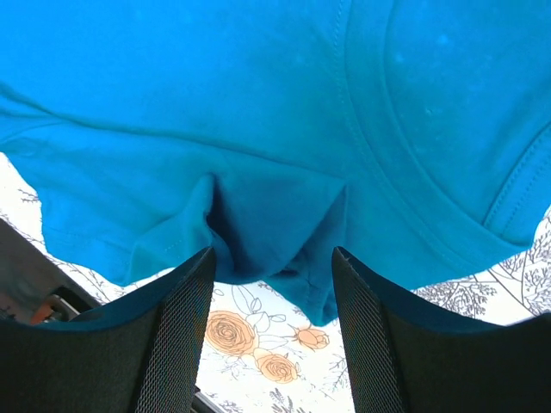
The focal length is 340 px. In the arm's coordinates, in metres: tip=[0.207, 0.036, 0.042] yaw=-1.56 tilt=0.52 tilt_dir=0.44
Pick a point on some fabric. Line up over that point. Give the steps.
Fabric: pixel (272, 132)
Where the gripper would land: (280, 237)
Gap right in the image ≈ -0.008 m
Gap up in the image ≈ 0.047 m
Image right, in the arm's axes = (cos(yaw), sin(yaw)) = (cos(-1.56), sin(-1.56)) = (0.011, -1.000)
Image up, in the arm's axes = (-sin(yaw), cos(yaw)) = (1.000, 0.011)
Move = gap right × image right + gap up × image up = -0.008 × (0.011, -1.000) + 0.047 × (1.000, 0.011) = (0.047, 0.009) m
New position = tip + move = (0.207, 0.036) + (0.047, 0.009) = (0.254, 0.045) m
Distance to move = √(0.047² + 0.009²) = 0.048 m
Already lined up (within 0.02 m)? 0.048 ≥ 0.02, so no
